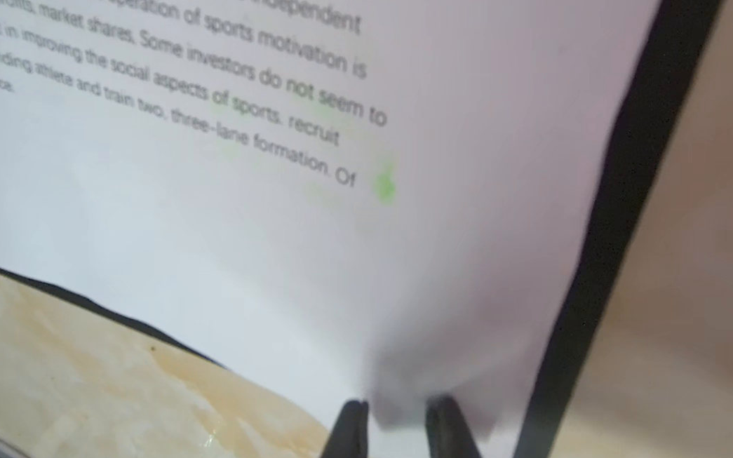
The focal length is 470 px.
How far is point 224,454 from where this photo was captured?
162 mm

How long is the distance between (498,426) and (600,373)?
0.026 metres

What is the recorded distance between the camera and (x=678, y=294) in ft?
0.252

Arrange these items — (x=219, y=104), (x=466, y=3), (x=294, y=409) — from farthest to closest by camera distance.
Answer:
(x=294, y=409) → (x=219, y=104) → (x=466, y=3)

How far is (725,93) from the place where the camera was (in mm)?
59

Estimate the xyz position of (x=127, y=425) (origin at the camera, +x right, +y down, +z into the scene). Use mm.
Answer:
(-81, 61, 179)

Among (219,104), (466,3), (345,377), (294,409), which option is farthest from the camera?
(294,409)

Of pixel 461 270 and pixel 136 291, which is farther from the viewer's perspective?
pixel 136 291

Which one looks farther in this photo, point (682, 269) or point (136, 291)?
point (136, 291)

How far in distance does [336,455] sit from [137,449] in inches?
5.21

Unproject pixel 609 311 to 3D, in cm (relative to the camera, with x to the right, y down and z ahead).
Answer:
(4.3, 1.3, 8.3)

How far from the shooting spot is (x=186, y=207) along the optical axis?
0.103 metres

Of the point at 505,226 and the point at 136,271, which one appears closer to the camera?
the point at 505,226

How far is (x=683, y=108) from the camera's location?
0.203 feet

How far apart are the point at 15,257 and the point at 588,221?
153 millimetres

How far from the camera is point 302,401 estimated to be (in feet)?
0.413

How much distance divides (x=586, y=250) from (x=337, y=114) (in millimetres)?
47

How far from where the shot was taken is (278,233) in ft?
0.320

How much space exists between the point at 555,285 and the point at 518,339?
0.54 inches

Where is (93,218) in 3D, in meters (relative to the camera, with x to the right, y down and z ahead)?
(-0.065, -0.003, 0.118)

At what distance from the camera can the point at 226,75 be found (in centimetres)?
8.2

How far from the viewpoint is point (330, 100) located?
77mm

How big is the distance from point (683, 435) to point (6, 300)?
19.3 centimetres
